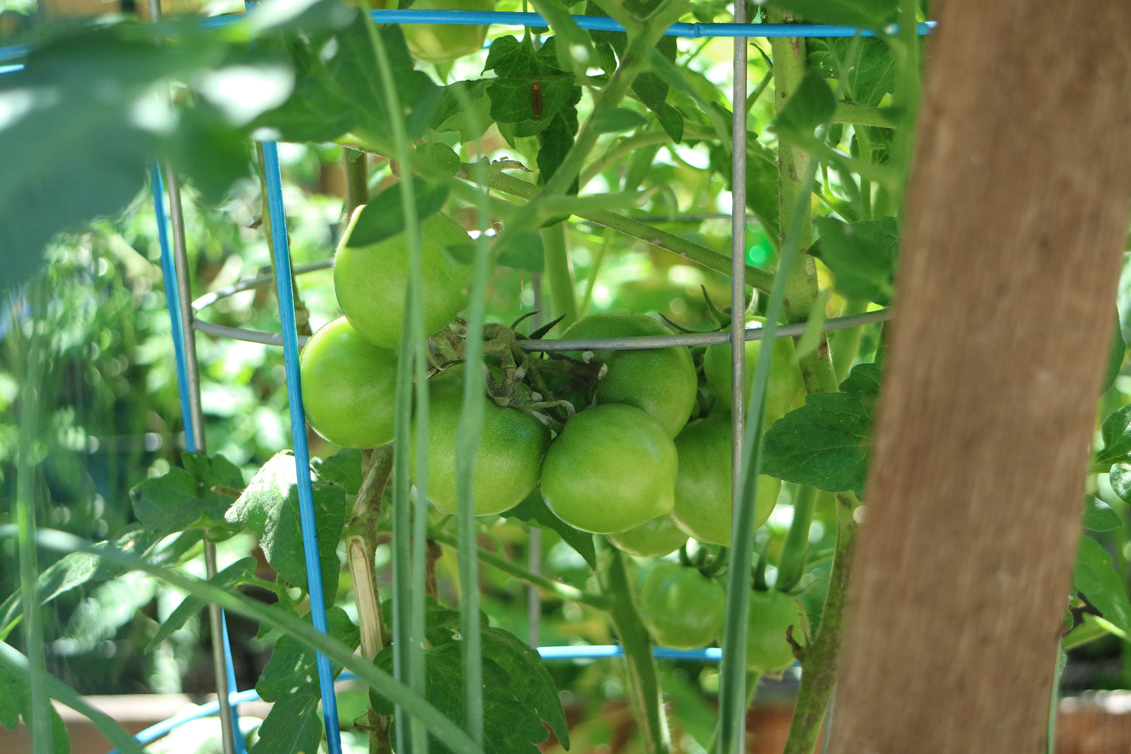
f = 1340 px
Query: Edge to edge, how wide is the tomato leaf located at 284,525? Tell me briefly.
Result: It's about 2.0 inches across.
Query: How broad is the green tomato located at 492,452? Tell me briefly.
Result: I'd put it at 2.6 inches.
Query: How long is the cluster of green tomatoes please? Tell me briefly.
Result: Somewhere around 11.2 inches.
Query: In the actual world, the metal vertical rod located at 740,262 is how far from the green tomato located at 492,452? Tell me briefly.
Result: Close to 5.9 inches.
